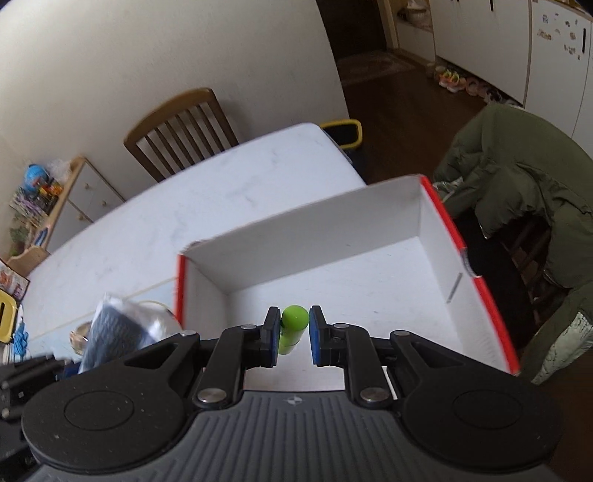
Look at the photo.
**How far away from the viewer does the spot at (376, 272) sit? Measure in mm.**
Somewhere near 329 mm.

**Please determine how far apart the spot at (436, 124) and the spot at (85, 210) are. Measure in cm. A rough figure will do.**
They're about 206 cm apart.

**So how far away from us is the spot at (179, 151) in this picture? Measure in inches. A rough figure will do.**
The camera is 45 in from the spot at (179, 151).

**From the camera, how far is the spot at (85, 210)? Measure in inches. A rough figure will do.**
It's 39 in away.

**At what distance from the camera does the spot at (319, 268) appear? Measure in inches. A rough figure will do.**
It's about 14 in away.

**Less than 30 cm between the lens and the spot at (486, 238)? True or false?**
False.

